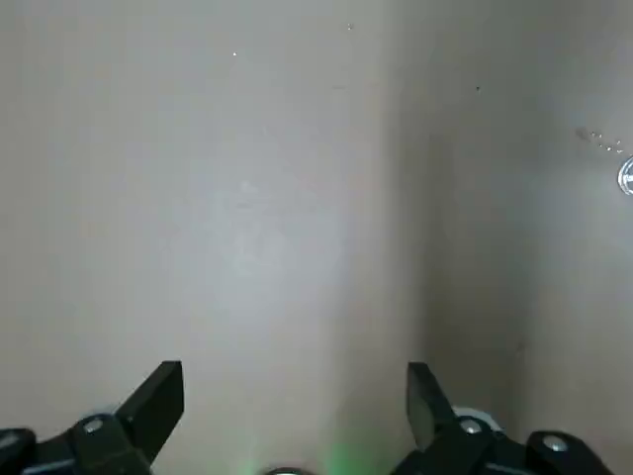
Question: Tell me if the surface at (122, 33) is beyond 87cm from the camera. Return a boolean.
Answer: False

Question: Next, the distance between the surface at (484, 174) and the surface at (193, 384).
Answer: 57.3cm

Question: Is the surface at (193, 384) less than 40cm from the camera? Return a boolean.
Answer: False

Question: Let me check the distance from the surface at (30, 47) to the surface at (274, 232).
Answer: 42.2cm

Question: Length of the straight line joining the surface at (121, 154) and the surface at (122, 33)?
Answer: 16.4cm

